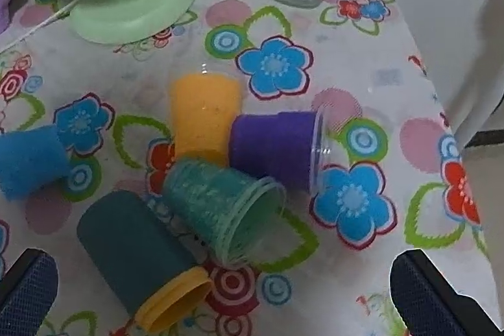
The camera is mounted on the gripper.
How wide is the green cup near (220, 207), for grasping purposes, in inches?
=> Around 2.3 inches across.
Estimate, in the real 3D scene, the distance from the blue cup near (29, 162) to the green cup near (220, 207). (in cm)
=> Estimated: 18.5 centimetres.
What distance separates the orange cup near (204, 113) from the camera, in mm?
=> I'd estimate 341 millimetres.
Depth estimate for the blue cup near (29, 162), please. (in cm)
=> It's roughly 33.4 centimetres from the lens.
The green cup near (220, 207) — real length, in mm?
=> 90 millimetres or so.
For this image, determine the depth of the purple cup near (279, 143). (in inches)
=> Roughly 12.3 inches.
